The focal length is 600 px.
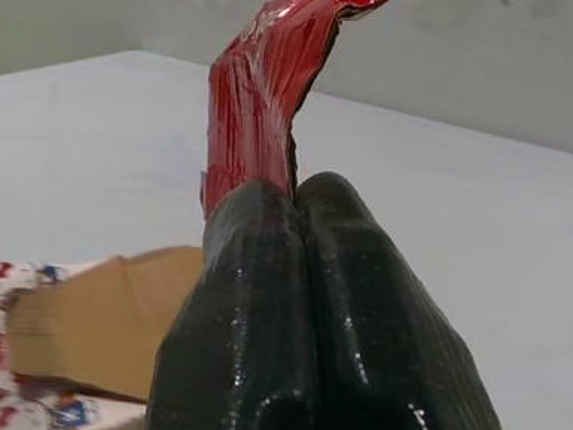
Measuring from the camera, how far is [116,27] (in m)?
0.858

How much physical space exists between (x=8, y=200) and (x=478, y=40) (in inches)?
26.84

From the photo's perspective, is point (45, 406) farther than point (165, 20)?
No

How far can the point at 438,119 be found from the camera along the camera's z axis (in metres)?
0.858

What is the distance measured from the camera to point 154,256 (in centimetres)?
30.4

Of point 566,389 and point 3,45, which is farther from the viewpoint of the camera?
point 3,45

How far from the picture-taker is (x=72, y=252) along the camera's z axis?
0.324m

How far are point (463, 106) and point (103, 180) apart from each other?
0.589 metres

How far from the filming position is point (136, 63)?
31.08 inches

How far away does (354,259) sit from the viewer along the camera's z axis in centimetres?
7.1

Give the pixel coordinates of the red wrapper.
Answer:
[273, 72]

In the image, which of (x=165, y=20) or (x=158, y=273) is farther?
(x=165, y=20)

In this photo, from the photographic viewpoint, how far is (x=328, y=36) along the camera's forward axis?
0.347 ft

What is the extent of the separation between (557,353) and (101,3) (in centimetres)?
76.2

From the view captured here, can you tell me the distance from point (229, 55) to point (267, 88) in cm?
3.9

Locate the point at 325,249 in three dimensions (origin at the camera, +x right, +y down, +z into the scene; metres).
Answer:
(0.004, 0.004, 0.074)

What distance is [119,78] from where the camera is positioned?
723mm

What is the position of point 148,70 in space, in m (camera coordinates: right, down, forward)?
(-0.182, -0.190, 0.773)
